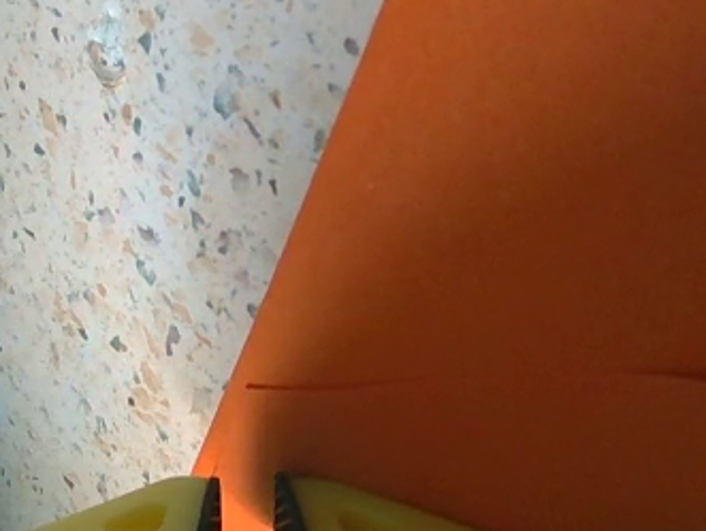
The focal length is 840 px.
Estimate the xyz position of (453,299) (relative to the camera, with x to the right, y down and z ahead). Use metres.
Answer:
(0.008, 0.003, 0.073)

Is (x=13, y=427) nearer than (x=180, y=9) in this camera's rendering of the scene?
No

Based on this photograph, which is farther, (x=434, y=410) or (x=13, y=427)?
(x=13, y=427)

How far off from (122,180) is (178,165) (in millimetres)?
12

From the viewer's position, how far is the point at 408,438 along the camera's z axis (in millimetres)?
81

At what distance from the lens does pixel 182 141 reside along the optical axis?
0.093 metres

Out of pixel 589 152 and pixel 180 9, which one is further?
pixel 180 9

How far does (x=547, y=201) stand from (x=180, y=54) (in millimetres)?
45

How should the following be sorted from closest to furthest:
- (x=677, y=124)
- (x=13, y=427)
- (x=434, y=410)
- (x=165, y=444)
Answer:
1. (x=677, y=124)
2. (x=434, y=410)
3. (x=165, y=444)
4. (x=13, y=427)

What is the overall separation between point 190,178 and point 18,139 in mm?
40

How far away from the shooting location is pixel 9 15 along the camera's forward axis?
11.0cm

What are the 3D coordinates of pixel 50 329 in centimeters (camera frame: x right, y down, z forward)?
(-4.8, 1.0, 12.7)

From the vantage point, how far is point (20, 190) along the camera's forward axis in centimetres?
12.1

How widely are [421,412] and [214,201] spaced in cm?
3.2

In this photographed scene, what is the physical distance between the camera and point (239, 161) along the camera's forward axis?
8.8 cm

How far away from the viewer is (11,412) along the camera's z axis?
0.481 feet

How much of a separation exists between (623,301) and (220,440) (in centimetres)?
5.5

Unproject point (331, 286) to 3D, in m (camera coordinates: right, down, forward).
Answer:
(-0.002, 0.002, 0.082)

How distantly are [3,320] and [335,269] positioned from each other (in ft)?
0.269

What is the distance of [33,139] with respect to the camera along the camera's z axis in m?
0.114

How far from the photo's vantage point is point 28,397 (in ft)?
0.459

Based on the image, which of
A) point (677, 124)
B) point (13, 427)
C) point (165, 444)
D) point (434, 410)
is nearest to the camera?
point (677, 124)

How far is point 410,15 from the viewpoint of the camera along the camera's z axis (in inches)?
2.66
